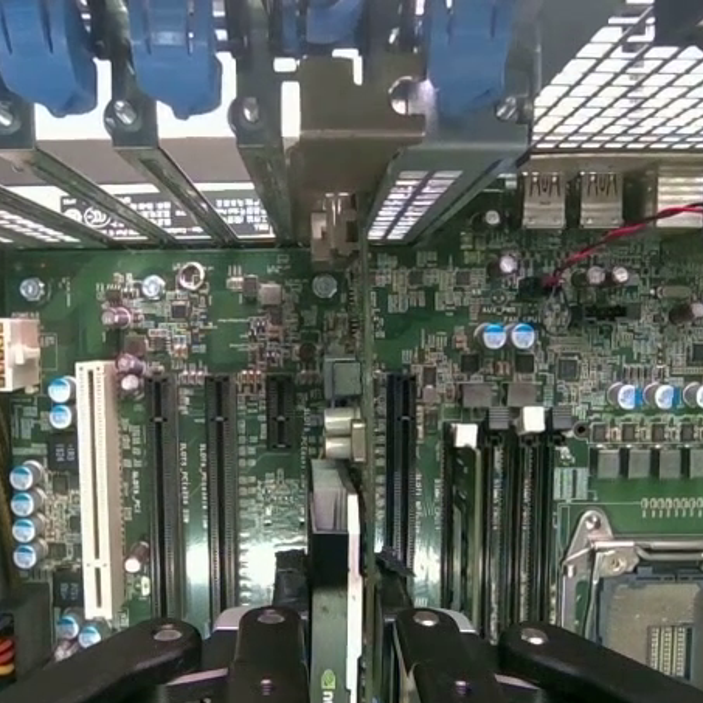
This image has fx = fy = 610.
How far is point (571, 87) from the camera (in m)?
0.12
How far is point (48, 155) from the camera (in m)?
0.11
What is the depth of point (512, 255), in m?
0.20
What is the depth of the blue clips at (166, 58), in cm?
8.7
